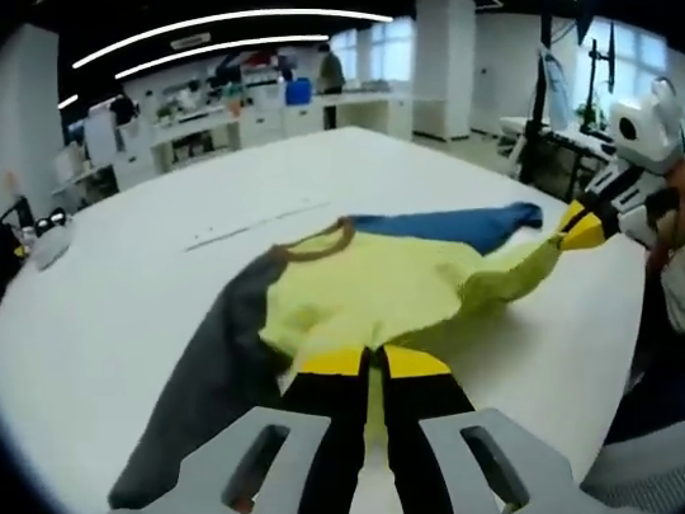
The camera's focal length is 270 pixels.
the pale strip at pixel <254, 222> behind the garment at pixel <376, 296> (depth) = 17.1 cm
the blue sleeve at pixel <445, 224> vs the grey sleeve at pixel <203, 383> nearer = the grey sleeve
depth at the collar at pixel <319, 243> = 40.3 cm
measured depth of the surface at <188, 343> = 26.6 cm
deeper of the surface at <272, 34> and the surface at <486, 18> = the surface at <272, 34>
shallower of the surface at <492, 128> and the surface at <222, 160> = the surface at <222, 160>
farther one between the surface at <411, 85> and the surface at <256, 105> = the surface at <411, 85>
point-to-point distance the pale strip at pixel <254, 222>–the blue sleeve at pixel <445, 224> = 34.0 cm
